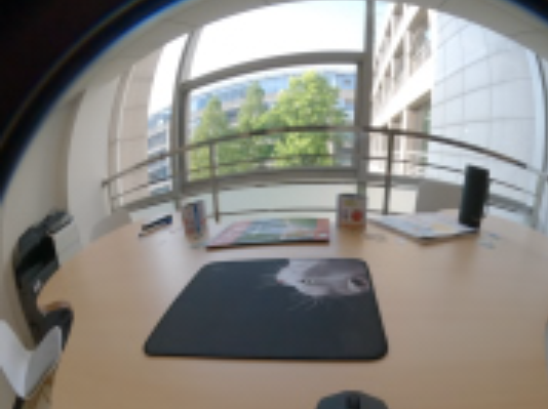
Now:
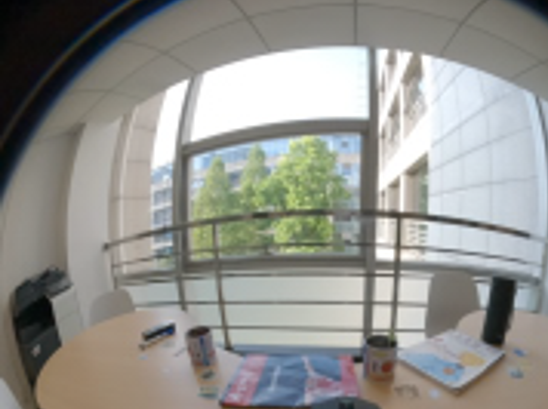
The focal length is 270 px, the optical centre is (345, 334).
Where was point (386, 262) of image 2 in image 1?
[377, 174]
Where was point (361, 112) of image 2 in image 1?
[357, 46]
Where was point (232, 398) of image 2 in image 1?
[217, 242]
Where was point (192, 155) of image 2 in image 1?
[191, 90]
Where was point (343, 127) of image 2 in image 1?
[339, 58]
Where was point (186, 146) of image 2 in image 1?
[185, 82]
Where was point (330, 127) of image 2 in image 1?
[327, 58]
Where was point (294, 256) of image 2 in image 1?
[289, 169]
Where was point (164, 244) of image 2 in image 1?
[163, 169]
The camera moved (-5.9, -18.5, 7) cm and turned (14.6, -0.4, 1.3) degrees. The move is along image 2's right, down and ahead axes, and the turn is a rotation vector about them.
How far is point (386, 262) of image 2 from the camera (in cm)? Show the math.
In image 1: (377, 174)
Lens distortion: too large to triangulate
Depth by eye ~ 183.2 cm
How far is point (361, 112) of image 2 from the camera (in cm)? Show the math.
In image 1: (357, 46)
Lens distortion: too large to triangulate
Depth by eye ~ 141.3 cm
